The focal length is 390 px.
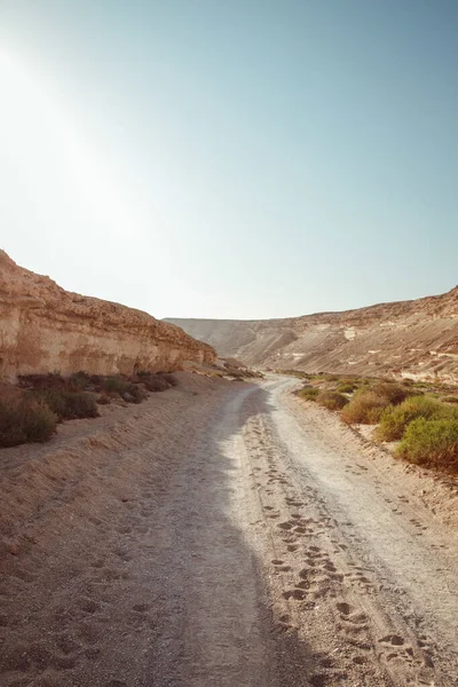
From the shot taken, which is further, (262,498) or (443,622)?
(262,498)

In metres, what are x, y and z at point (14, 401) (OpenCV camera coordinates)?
(-5.25, 1.41, 9.45)

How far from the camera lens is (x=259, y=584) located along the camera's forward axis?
4.01 meters

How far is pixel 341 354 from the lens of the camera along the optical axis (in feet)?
238

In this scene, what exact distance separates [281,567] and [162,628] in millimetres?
1613

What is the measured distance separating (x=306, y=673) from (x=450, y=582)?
2372mm

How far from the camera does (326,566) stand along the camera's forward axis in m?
4.43

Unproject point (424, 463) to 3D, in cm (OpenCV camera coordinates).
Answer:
(421, 258, 834)

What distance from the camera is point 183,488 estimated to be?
707cm

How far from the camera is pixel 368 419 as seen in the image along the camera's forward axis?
13781 mm

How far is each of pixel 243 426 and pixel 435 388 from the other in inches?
1080

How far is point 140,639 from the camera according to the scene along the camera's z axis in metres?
3.08

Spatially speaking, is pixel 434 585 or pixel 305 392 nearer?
pixel 434 585

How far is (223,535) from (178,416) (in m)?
9.56

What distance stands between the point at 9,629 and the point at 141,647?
1.06m

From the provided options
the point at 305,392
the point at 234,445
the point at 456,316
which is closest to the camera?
the point at 234,445

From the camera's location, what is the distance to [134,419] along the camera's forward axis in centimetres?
1152

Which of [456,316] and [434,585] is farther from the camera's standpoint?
[456,316]

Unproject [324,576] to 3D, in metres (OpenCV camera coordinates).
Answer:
(1.04, 2.53, 4.20)

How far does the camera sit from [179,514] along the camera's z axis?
19.1ft

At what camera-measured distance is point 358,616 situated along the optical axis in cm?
353

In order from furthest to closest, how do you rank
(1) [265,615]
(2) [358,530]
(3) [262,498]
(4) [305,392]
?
1. (4) [305,392]
2. (3) [262,498]
3. (2) [358,530]
4. (1) [265,615]

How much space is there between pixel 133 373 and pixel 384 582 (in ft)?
60.9
